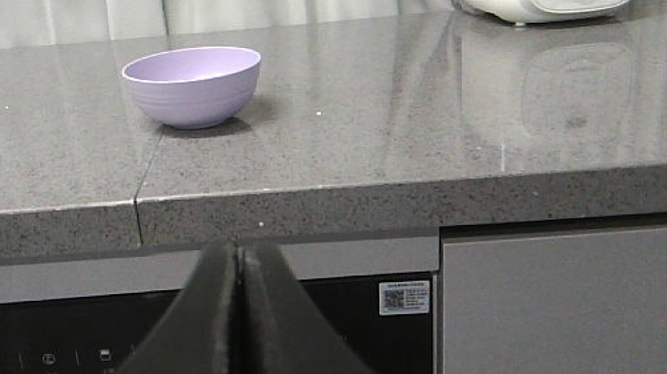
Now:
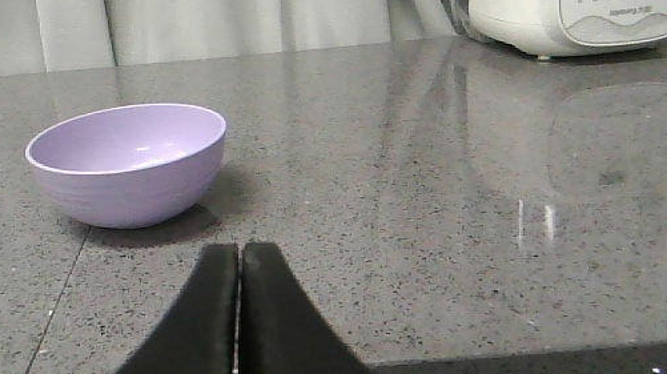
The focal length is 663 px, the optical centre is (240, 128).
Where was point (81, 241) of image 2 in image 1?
[160, 135]
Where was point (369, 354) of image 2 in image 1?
[350, 180]
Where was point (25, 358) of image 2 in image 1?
[135, 186]
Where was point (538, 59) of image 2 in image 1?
[515, 25]
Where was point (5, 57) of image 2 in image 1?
[78, 28]
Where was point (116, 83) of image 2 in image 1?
[170, 47]
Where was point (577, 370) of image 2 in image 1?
[483, 191]
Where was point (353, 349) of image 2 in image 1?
[341, 178]
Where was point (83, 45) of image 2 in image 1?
[141, 18]
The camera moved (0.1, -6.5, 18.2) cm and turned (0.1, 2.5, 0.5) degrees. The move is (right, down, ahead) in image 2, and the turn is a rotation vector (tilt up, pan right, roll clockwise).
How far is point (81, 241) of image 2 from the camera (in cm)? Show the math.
Same point in image 1: (160, 135)
Lens distortion: small
Without the rotation = (160, 135) rotated by (-0.1, -2.5, -0.5) degrees = (131, 137)
Parallax in y = 137 - 241 = -104 px
Pixels from centre = 137 - 128 = 9 px
Depth = (focal length * move down - pixels from centre * move ahead) / parallax = (663 * (-6.5) - 9 * 18.2) / (-104) = (-4309.5 - 163.8) / (-104) = -4473.3 / (-104) = 43.0 cm
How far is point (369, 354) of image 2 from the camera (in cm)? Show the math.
Same point in image 1: (350, 180)
Lens distortion: small
Without the rotation = (350, 180) rotated by (-0.1, -2.5, -0.5) degrees = (321, 180)
Parallax in y = 180 - 354 = -174 px
Pixels from centre = 180 - 128 = 52 px
Depth = (focal length * move down - pixels from centre * move ahead) / parallax = (663 * (-6.5) - 52 * 18.2) / (-174) = (-4309.5 - 946.4) / (-174) = -5255.9 / (-174) = 30.2 cm
